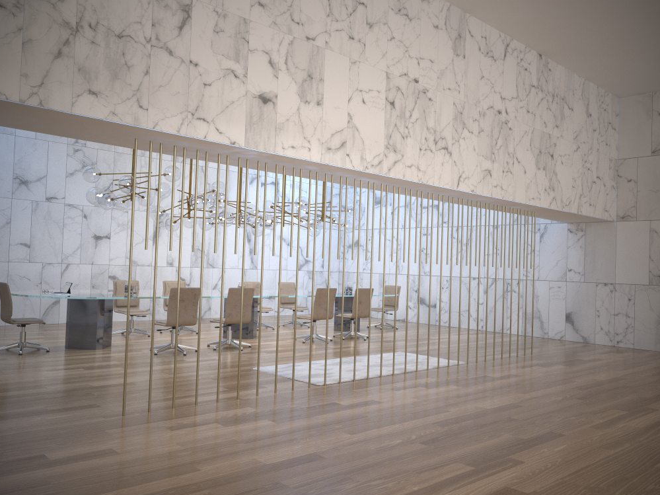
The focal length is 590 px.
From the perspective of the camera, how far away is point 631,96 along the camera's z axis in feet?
38.5

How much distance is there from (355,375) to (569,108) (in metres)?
6.50

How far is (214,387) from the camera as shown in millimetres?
6439

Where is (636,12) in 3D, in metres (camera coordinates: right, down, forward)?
(4.19, -3.21, 8.03)

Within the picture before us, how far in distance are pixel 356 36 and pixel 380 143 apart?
4.11ft

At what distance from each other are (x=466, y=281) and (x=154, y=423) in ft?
34.7

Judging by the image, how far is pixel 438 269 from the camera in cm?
1494

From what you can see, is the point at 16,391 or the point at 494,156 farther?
the point at 494,156

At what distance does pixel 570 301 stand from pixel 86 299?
946 cm

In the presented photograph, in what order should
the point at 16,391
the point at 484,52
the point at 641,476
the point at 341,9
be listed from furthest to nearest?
the point at 484,52
the point at 341,9
the point at 16,391
the point at 641,476

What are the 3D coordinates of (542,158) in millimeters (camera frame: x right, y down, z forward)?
(3507, -1464, 9705)

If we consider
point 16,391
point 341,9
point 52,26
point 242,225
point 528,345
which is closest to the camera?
point 52,26

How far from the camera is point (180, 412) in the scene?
5334mm

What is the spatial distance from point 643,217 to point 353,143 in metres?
7.53

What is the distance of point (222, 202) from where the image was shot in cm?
1031

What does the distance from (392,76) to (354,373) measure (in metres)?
3.64

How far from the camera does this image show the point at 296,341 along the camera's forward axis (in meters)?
10.7

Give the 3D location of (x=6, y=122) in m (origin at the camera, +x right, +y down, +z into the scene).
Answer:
(-2.75, -1.06, 4.99)

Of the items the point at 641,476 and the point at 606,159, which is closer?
the point at 641,476

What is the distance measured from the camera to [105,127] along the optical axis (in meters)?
5.06

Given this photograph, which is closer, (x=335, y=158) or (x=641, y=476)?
(x=641, y=476)

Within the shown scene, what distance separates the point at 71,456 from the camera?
4033mm

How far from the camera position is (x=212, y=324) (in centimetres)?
1317
